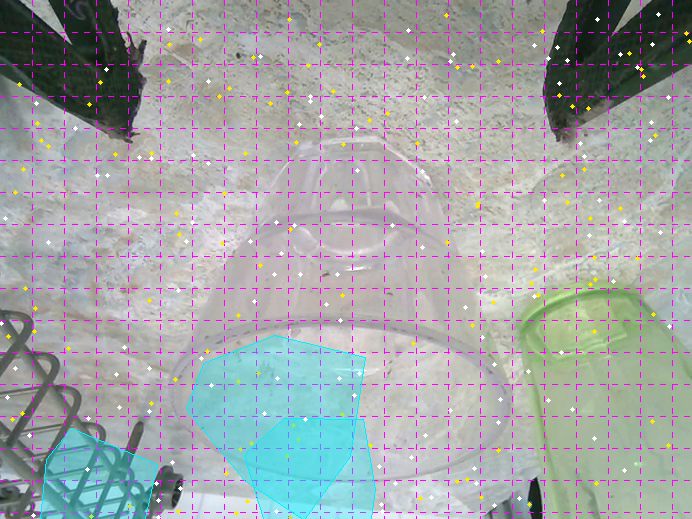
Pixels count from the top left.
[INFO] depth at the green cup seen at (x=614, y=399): 15.0 cm
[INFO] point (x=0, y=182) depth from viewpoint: 16.8 cm
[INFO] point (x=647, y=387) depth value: 14.9 cm
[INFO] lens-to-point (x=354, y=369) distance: 17.7 cm
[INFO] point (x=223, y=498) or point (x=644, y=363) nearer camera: point (x=644, y=363)
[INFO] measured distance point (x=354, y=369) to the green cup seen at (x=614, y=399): 9.7 cm
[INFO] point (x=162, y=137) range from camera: 15.3 cm
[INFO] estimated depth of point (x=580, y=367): 16.7 cm
